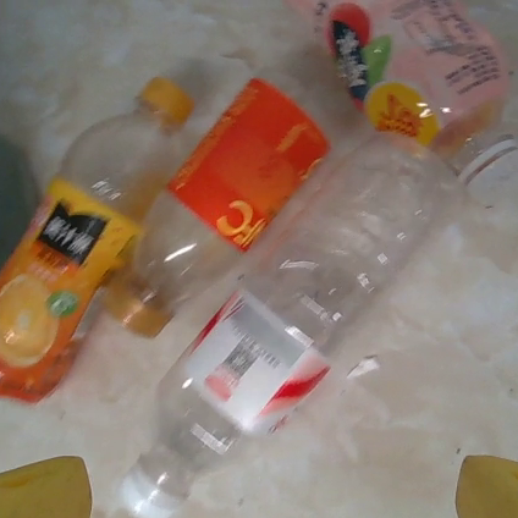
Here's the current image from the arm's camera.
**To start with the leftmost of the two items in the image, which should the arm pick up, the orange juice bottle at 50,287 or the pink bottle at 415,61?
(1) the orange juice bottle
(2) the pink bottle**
1

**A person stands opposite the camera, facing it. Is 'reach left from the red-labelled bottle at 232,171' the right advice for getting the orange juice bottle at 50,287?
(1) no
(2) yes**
1

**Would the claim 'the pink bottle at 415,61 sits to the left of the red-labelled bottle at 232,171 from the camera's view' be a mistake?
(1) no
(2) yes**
2

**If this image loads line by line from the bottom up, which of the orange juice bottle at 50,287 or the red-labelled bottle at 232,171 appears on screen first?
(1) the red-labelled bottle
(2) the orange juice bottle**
2

